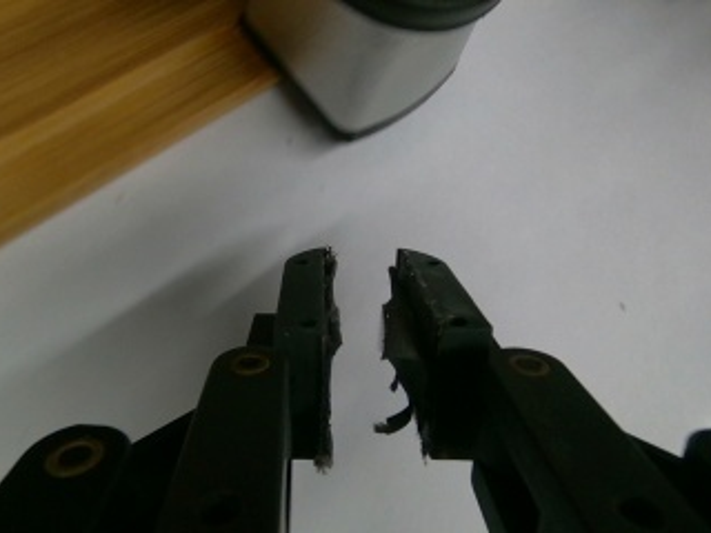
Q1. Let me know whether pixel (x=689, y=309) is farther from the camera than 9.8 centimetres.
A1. Yes

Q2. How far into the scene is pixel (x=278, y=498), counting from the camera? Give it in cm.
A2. 4.9

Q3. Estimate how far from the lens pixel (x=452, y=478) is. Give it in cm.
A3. 14.2

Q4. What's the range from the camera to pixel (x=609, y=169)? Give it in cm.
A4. 18.0

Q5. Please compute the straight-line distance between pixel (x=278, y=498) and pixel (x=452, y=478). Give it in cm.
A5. 10.7

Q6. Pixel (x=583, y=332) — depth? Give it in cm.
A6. 16.4

